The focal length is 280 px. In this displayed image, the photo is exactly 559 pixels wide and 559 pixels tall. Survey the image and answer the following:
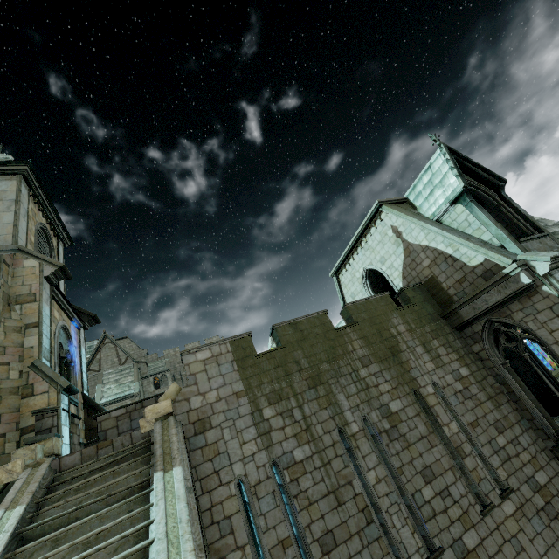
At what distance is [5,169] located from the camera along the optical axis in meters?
12.7

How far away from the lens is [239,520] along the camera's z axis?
6816 millimetres

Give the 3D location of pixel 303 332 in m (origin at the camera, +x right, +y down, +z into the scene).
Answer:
(0.87, 1.92, 10.15)

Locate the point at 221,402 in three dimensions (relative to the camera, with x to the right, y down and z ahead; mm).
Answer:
(-1706, 3605, 8211)

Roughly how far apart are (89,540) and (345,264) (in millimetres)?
16022

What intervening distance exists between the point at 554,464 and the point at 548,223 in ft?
33.5

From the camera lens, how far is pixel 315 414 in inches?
340

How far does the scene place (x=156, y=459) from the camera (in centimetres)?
602

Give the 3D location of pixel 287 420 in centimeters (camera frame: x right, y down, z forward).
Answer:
(25, 421, 834)

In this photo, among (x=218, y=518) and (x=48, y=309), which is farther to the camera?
(x=48, y=309)

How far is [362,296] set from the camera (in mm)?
17047

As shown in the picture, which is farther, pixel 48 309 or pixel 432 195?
pixel 432 195

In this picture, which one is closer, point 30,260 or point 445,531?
point 445,531

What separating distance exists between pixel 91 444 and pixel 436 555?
11.0 meters

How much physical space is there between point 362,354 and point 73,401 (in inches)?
439

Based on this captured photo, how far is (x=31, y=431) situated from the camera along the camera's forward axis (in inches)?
309

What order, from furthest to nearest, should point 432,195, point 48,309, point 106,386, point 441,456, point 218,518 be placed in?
1. point 106,386
2. point 432,195
3. point 48,309
4. point 441,456
5. point 218,518

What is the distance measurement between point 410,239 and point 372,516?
1060 centimetres

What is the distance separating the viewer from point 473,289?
35.9 ft

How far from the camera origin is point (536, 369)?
979 centimetres

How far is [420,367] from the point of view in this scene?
34.3ft

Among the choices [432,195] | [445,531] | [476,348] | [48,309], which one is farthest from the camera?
[432,195]

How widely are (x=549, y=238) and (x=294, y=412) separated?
11.7 metres
